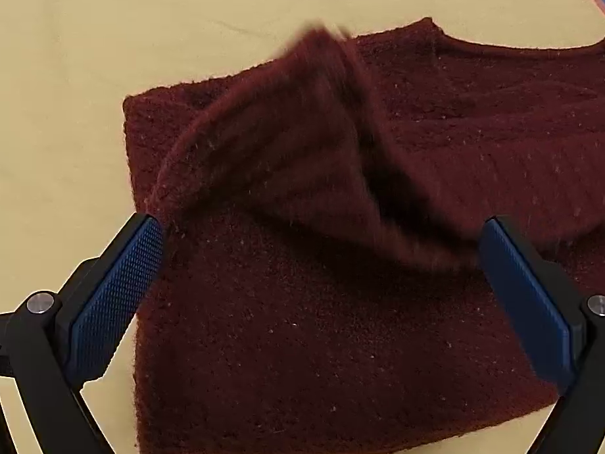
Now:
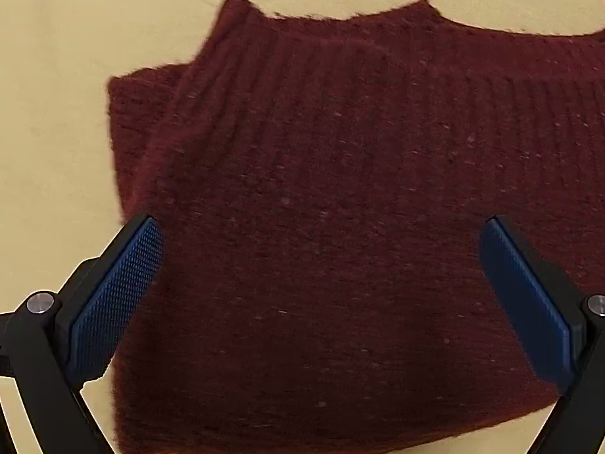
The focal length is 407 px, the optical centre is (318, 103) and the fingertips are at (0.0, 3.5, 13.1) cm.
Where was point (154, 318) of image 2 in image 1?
[171, 333]
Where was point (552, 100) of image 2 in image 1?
[552, 111]
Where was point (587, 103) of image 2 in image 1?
[586, 112]
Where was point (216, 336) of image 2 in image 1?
[231, 349]
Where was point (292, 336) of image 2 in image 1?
[302, 346]
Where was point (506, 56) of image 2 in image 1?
[507, 70]
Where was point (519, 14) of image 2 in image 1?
[519, 29]
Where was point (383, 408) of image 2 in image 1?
[389, 411]
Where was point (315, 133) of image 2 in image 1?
[322, 150]
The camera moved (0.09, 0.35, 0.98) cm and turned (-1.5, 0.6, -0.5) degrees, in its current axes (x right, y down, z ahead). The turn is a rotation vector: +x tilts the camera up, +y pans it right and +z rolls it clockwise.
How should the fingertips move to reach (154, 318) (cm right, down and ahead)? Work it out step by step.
In image 1: (171, 333)
Lens distortion: too large to triangulate
Estimated depth ~ 14.6 cm
Right of the camera ~ -7.0 cm
Down from the camera ~ 9.1 cm
Offset = (right, down, depth) - fingertips = (-7.0, 9.1, 14.6) - (0.0, 3.5, 13.1) = (-7.0, 5.6, 1.5) cm
Would the fingertips close on that exact spot? no
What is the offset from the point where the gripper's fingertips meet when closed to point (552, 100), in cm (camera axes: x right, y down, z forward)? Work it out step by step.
In image 1: (552, 111)
Lens distortion: too large to triangulate
Estimated depth ~ 21.9 cm
Right of the camera ~ 14.3 cm
Down from the camera ~ -0.2 cm
Offset = (right, down, depth) - fingertips = (14.3, -0.2, 21.9) - (0.0, 3.5, 13.1) = (14.3, -3.7, 8.8) cm
Would the fingertips close on that exact spot? no
